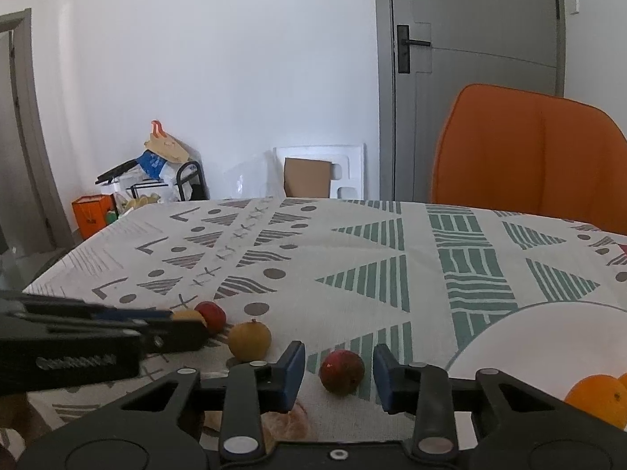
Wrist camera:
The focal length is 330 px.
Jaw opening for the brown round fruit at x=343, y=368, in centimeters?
The brown round fruit at x=343, y=368: about 2 centimeters.
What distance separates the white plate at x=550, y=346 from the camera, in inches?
Somewhere near 6 inches.
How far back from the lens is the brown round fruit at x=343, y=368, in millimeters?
171 millimeters, roughly.
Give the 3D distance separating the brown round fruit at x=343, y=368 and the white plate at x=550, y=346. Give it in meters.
0.12 meters or so.
